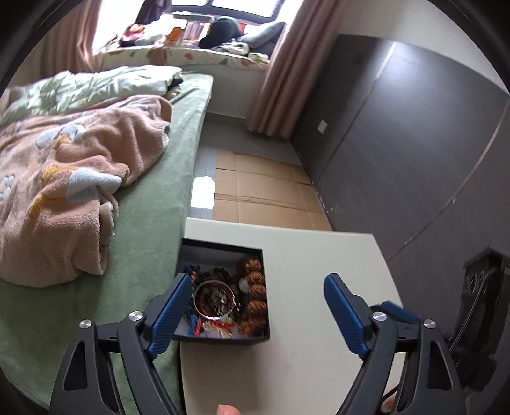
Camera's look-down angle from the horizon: 43 degrees
